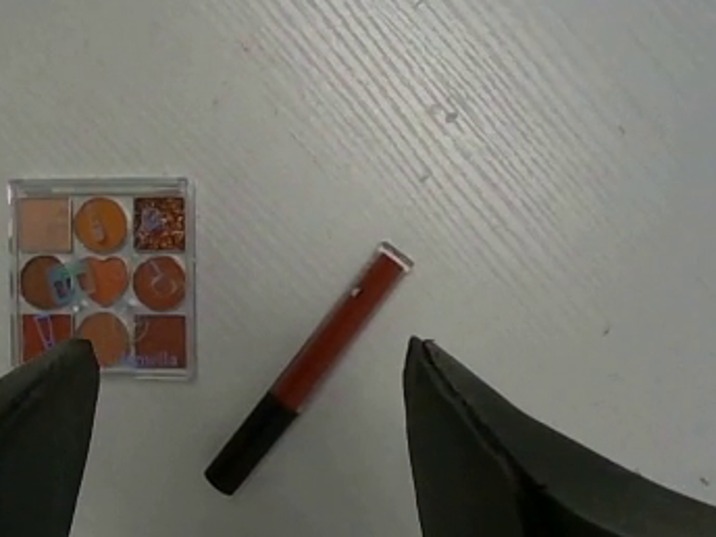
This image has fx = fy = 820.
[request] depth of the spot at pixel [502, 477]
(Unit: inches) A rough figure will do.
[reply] 4
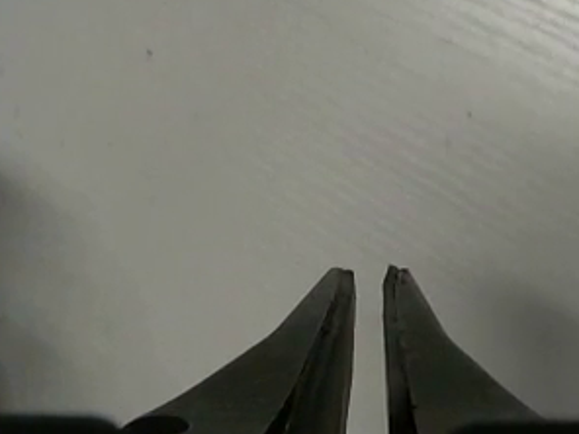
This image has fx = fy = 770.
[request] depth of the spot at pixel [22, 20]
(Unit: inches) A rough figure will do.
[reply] 12
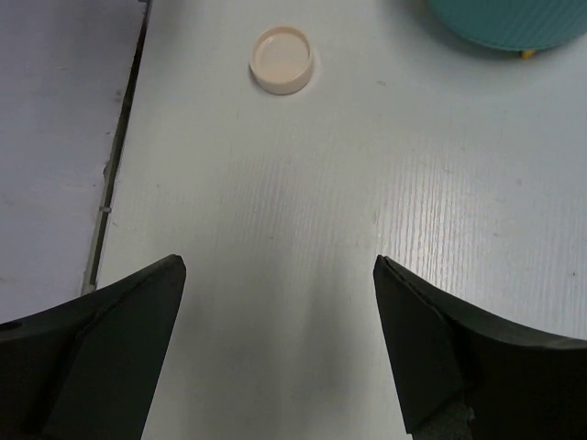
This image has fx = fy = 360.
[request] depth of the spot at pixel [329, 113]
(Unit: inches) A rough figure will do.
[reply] 11
